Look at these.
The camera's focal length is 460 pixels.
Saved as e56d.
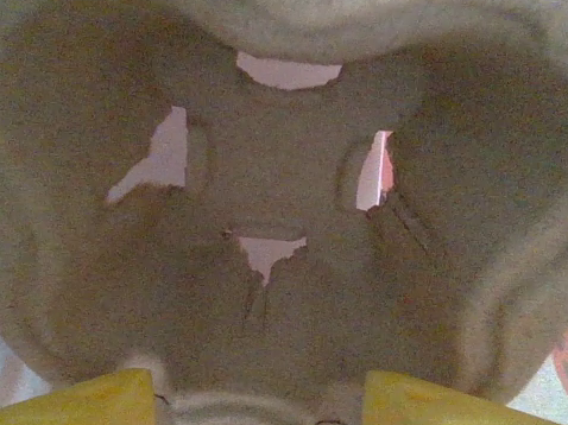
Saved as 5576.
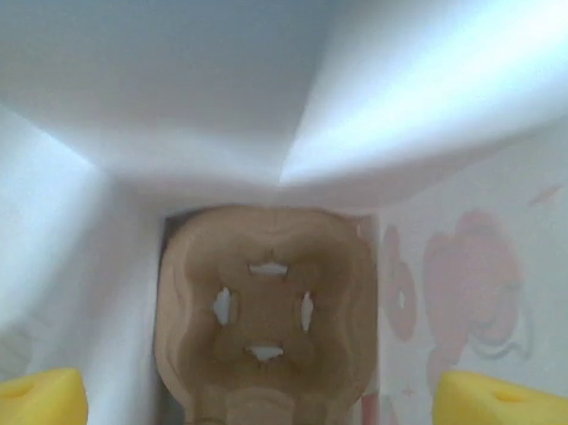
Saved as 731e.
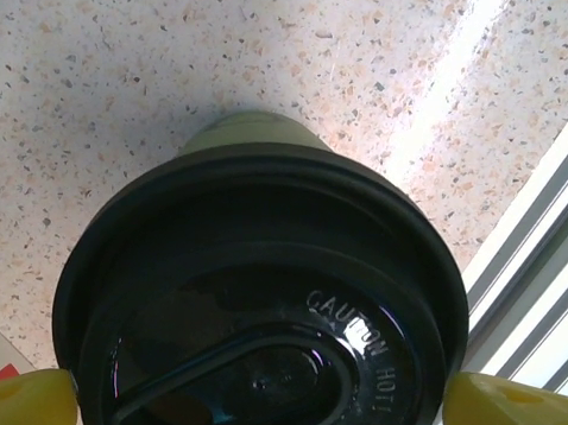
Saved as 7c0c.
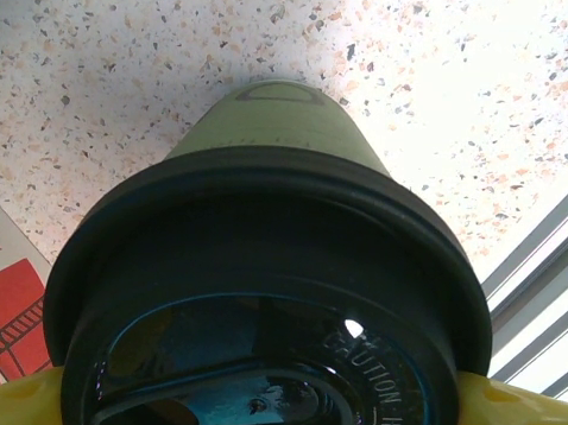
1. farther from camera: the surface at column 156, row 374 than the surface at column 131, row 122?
No.
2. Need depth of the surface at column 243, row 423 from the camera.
8.7 cm.
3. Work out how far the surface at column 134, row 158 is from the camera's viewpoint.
18.9 cm.
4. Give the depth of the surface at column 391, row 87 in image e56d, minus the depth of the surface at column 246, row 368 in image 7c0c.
3.4 cm.
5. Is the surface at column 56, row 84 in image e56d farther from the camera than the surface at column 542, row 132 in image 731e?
No.
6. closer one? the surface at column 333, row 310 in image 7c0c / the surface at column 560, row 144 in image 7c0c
The surface at column 333, row 310 in image 7c0c.
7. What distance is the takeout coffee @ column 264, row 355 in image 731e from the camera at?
8.8 cm.
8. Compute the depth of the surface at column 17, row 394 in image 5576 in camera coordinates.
7.5 cm.
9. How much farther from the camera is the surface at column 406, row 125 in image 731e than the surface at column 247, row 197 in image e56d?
7.0 cm.
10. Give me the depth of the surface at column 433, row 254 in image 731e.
9.4 cm.
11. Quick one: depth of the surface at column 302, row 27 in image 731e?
17.5 cm.
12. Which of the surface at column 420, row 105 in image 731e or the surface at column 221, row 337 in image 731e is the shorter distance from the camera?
The surface at column 221, row 337 in image 731e.
